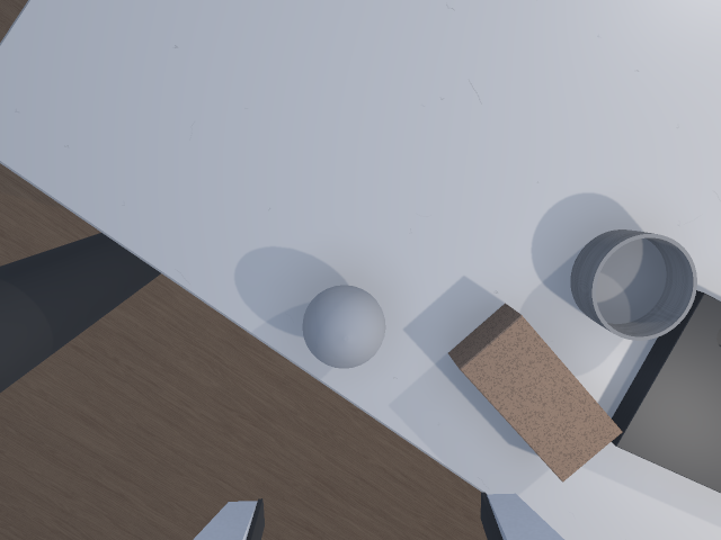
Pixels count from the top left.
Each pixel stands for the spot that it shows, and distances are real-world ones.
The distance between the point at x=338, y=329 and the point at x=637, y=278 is 9.1 in.
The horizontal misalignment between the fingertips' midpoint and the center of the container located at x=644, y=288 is 8.5 in.
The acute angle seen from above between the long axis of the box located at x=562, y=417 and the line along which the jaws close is 50 degrees.
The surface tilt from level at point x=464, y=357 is 89 degrees.
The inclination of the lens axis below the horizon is 79 degrees.
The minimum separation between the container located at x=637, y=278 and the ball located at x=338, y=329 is 5.6 in.
